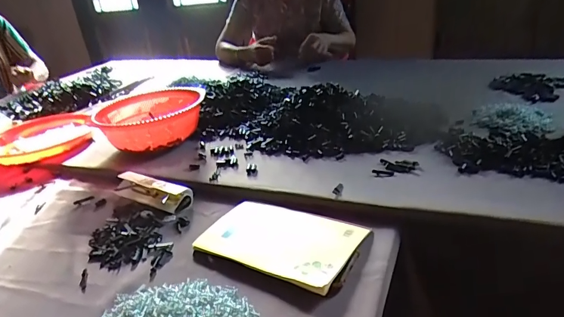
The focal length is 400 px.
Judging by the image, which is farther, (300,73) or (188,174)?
(300,73)

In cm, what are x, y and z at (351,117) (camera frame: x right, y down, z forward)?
(14.4, -8.6, 83.2)

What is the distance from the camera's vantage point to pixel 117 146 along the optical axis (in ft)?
2.758

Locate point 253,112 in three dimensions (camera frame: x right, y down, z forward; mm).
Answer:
(-70, -114, 991)

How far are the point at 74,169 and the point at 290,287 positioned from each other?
605 millimetres

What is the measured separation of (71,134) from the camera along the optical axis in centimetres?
105.3

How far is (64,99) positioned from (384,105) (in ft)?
3.262

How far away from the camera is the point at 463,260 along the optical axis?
61.8cm

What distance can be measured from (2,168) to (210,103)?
0.486 meters

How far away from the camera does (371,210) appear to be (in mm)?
594

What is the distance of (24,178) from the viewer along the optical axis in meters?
0.853

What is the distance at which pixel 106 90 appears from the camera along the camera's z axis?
52.61 inches

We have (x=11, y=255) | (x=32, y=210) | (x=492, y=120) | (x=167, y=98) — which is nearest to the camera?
(x=11, y=255)

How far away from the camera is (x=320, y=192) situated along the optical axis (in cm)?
63.9

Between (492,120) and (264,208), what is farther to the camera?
(492,120)

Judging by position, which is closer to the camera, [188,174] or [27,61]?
[188,174]

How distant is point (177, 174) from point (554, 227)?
23.59 inches

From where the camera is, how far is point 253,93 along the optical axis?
105.3cm

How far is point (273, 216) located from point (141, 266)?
20.1cm

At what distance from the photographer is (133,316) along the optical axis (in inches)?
17.41

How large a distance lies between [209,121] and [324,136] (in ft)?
0.997

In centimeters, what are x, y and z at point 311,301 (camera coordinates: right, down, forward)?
(3.4, 16.4, 46.1)

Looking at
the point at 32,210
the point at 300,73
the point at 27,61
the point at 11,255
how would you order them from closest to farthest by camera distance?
the point at 11,255
the point at 32,210
the point at 300,73
the point at 27,61
